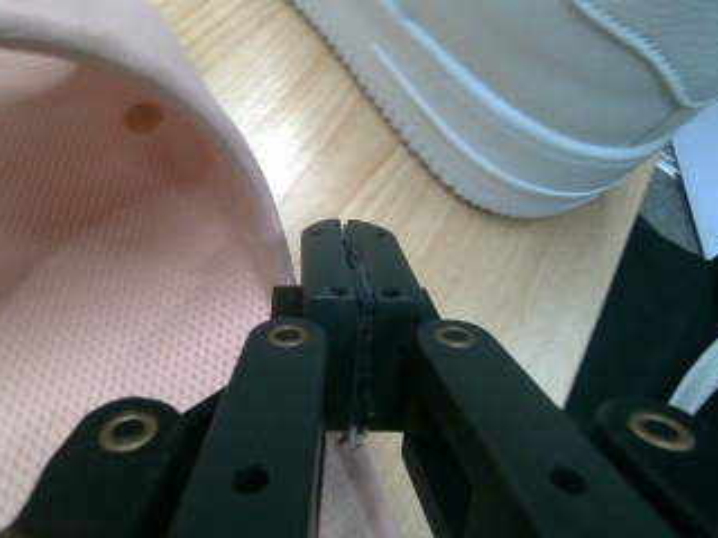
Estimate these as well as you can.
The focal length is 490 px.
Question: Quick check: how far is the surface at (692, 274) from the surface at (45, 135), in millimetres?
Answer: Roughly 337 millimetres

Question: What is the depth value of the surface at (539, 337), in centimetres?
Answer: Roughly 16.2 centimetres

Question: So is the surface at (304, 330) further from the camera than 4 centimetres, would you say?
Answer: Yes

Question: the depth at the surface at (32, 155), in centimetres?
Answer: Roughly 12.4 centimetres

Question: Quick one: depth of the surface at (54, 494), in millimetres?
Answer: Roughly 49 millimetres

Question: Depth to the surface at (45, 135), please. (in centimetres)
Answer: Roughly 12.7 centimetres

